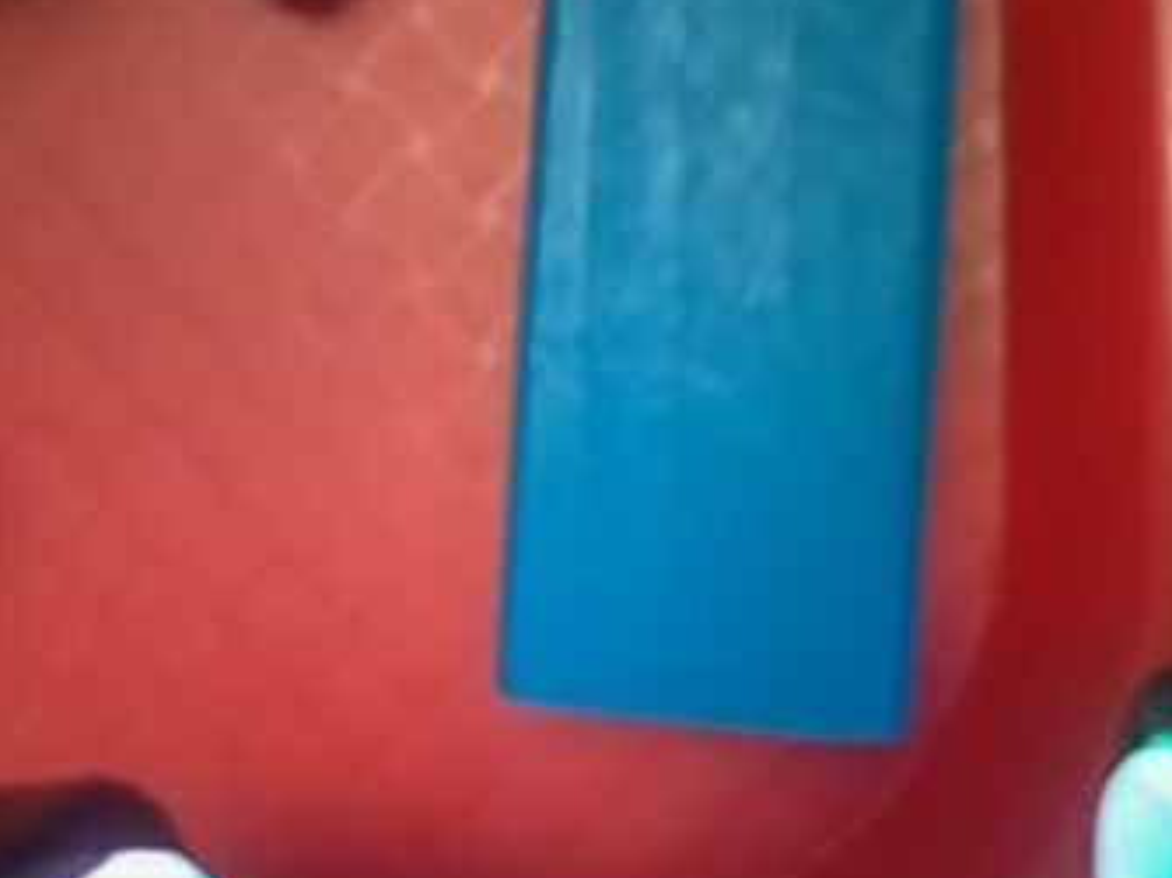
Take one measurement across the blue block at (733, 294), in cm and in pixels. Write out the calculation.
True size ≈ 3.0 cm
Edges: (527, 281), (935, 308)
Size in the image = √((935 − 527)² + (308 − 281)²) = 409 px
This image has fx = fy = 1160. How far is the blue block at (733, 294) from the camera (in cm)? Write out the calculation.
Depth = focal length × true size ÷ size in the image = 1160 × 3.0 ÷ 409 = 8.5 cm
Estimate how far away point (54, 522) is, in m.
0.103
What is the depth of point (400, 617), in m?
0.101
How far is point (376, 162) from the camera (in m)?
0.101
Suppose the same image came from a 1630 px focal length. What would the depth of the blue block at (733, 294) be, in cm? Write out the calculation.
Depth = focal length × true size ÷ size in the image = 1630 × 3.0 ÷ 409 = 12.0 cm
